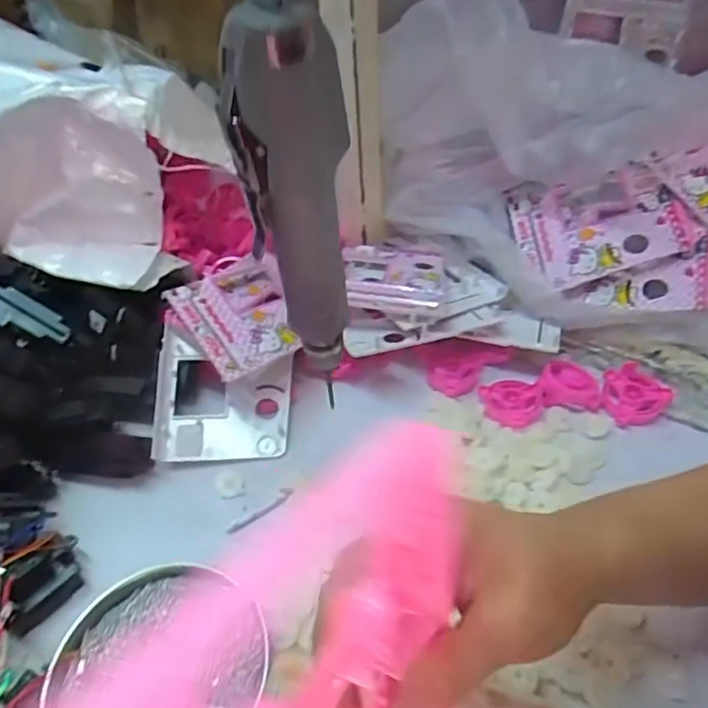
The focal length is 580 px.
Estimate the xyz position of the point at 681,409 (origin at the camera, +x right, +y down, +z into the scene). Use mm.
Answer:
(274, 47, 492)

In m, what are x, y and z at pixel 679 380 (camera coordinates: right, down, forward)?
(0.280, 0.023, 0.507)

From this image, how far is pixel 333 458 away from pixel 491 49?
1.212 ft

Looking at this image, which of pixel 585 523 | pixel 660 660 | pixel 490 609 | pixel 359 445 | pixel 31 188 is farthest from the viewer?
pixel 31 188

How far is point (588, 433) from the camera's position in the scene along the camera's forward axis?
488 millimetres

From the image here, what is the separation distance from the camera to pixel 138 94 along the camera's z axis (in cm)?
49.8

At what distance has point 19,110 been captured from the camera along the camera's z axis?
0.499 m

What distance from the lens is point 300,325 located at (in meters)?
0.316

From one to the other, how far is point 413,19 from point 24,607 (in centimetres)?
53.4

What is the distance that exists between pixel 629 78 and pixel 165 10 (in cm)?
81.3

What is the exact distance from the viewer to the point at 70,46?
1068 mm

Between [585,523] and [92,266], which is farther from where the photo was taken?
[92,266]

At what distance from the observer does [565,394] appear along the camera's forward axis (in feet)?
1.662

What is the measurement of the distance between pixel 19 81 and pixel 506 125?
0.498 m

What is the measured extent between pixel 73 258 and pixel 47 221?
4.2 cm

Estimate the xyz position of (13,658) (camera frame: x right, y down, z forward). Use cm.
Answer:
(-23.2, 20.8, 38.7)

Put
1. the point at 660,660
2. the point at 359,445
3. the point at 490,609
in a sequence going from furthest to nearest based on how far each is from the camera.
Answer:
the point at 359,445
the point at 660,660
the point at 490,609

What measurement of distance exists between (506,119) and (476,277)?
14.7 centimetres

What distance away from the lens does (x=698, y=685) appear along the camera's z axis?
343 mm

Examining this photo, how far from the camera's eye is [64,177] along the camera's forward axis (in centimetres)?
54.3

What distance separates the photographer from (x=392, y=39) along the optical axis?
1.638 feet

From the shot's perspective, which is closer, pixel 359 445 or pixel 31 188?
pixel 359 445

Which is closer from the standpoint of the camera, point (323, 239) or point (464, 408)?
point (323, 239)
